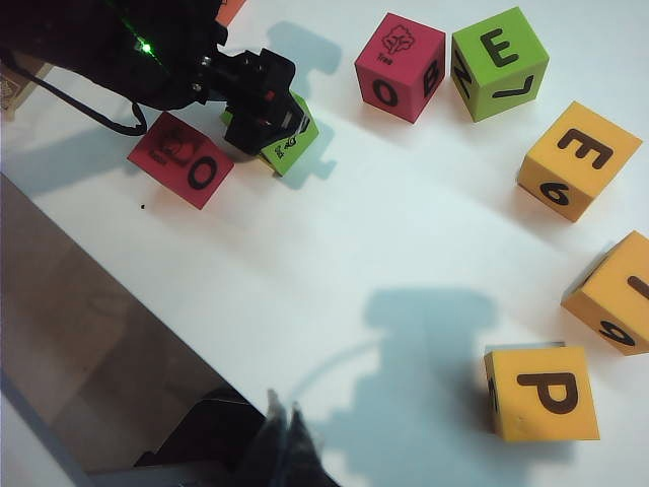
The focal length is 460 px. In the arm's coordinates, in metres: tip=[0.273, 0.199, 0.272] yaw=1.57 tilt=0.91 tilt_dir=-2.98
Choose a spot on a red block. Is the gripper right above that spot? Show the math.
Red block: at (400, 65)
Where the gripper would land: (391, 414)
Offset right in the image ≈ 0.017 m
Offset up in the image ≈ 0.243 m
Image right, in the arm's axes = (cos(yaw), sin(yaw)) = (cos(1.57), sin(1.57)) = (0.001, 1.000)
Image up, in the arm's axes = (-sin(yaw), cos(yaw)) = (-1.000, 0.001)
Move = offset right × image right + offset up × image up = 0.017 × (0.001, 1.000) + 0.243 × (-1.000, 0.001) = (-0.243, 0.017) m
Goal = tip + move = (0.273, 0.199) + (-0.243, 0.017) = (0.030, 0.216) m
Length of the move = √((-0.243)² + 0.017²) = 0.244 m
Lined up (within 0.02 m)? 0.244 ≥ 0.02, so no
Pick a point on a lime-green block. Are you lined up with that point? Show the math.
Lime-green block: at (499, 56)
Where the gripper would land: (391, 414)
Offset right in the image ≈ 0.087 m
Offset up in the image ≈ 0.241 m
Image right, in the arm's axes = (cos(yaw), sin(yaw)) = (cos(1.57), sin(1.57)) = (0.001, 1.000)
Image up, in the arm's axes = (-sin(yaw), cos(yaw)) = (-1.000, 0.001)
Move = offset right × image right + offset up × image up = 0.087 × (0.001, 1.000) + 0.241 × (-1.000, 0.001) = (-0.241, 0.087) m
Goal = tip + move = (0.273, 0.199) + (-0.241, 0.087) = (0.032, 0.286) m
Length of the move = √((-0.241)² + 0.087²) = 0.256 m
Lined up (within 0.02 m)? 0.256 ≥ 0.02, so no
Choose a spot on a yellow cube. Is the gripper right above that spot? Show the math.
Yellow cube: at (582, 151)
Where the gripper would land: (391, 414)
Offset right in the image ≈ 0.130 m
Offset up in the image ≈ 0.161 m
Image right, in the arm's axes = (cos(yaw), sin(yaw)) = (cos(1.57), sin(1.57)) = (0.001, 1.000)
Image up, in the arm's axes = (-sin(yaw), cos(yaw)) = (-1.000, 0.001)
Move = offset right × image right + offset up × image up = 0.130 × (0.001, 1.000) + 0.161 × (-1.000, 0.001) = (-0.161, 0.130) m
Goal = tip + move = (0.273, 0.199) + (-0.161, 0.130) = (0.112, 0.329) m
Length of the move = √((-0.161)² + 0.130²) = 0.207 m
Lined up (within 0.02 m)? 0.207 ≥ 0.02, so no
